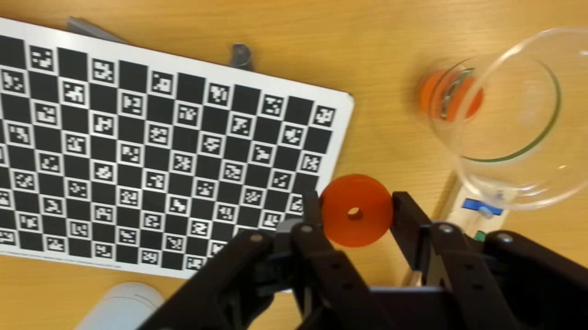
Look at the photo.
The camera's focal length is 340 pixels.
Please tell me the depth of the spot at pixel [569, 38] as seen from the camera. 24.1 cm
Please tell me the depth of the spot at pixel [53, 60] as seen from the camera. 23.1 cm
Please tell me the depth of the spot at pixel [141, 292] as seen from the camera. 31.3 cm
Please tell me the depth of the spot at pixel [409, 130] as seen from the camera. 28.5 cm
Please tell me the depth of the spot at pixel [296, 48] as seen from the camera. 25.6 cm
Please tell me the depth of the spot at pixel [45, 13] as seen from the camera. 23.8 cm
